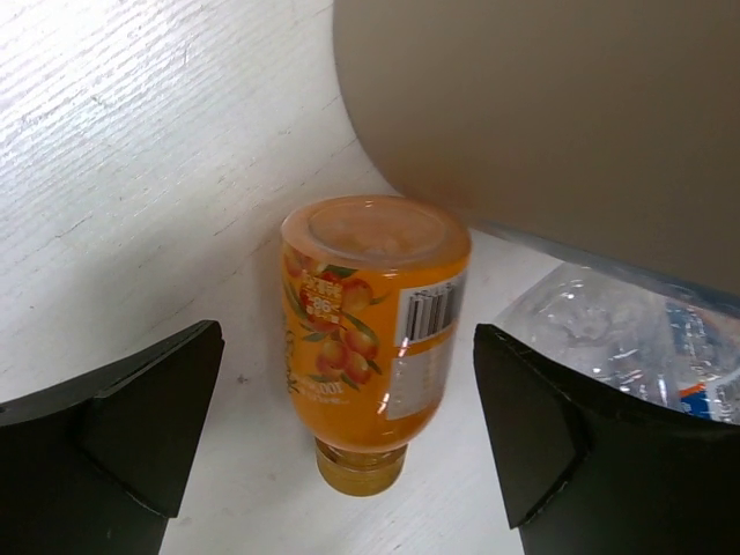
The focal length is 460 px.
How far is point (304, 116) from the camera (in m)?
0.18
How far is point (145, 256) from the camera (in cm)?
16.5
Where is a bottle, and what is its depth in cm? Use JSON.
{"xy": [374, 265], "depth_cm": 12.5}
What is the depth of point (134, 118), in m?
0.15
